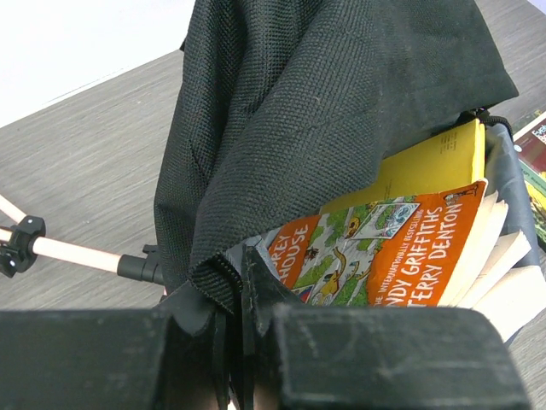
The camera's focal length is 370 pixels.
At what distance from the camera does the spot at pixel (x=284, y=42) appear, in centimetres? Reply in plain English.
The photo places the spot at pixel (x=284, y=42) at a depth of 12.1 cm.

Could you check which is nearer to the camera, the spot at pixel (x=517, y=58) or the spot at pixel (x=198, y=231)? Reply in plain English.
Of the spot at pixel (x=517, y=58) and the spot at pixel (x=198, y=231), the camera is closer to the spot at pixel (x=198, y=231).

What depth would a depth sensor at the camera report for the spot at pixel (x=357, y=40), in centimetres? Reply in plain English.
The estimated depth of the spot at pixel (x=357, y=40) from the camera is 11.6 cm.

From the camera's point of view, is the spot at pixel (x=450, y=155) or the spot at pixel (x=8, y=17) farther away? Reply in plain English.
Of the spot at pixel (x=8, y=17) and the spot at pixel (x=450, y=155), the one sitting further away is the spot at pixel (x=8, y=17).

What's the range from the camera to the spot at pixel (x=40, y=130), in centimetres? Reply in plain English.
The spot at pixel (x=40, y=130) appears at a camera distance of 55.2 cm.

